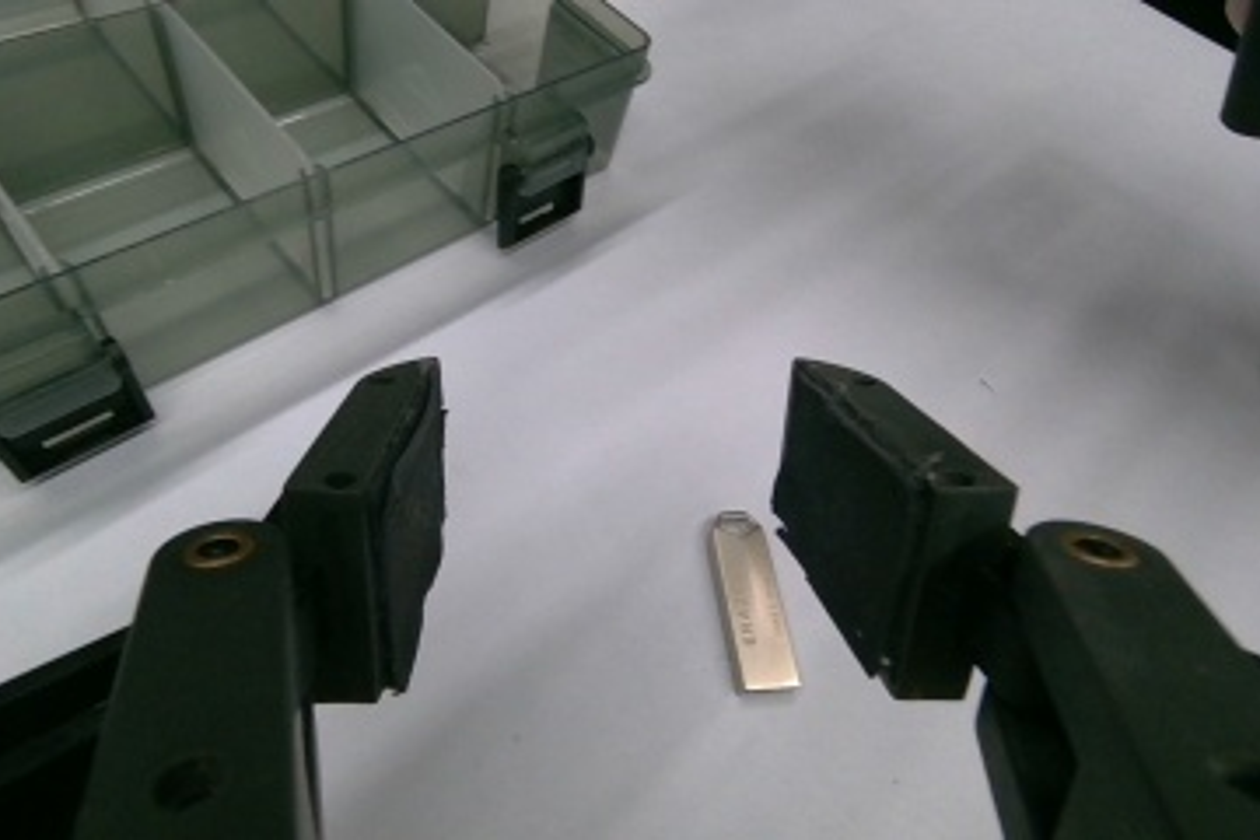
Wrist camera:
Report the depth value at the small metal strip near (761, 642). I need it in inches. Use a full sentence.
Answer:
The distance between the camera and the small metal strip near (761, 642) comes out to 6.1 inches.
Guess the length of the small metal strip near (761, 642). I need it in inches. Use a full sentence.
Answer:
The span of the small metal strip near (761, 642) along its longest direction is 1.5 inches.
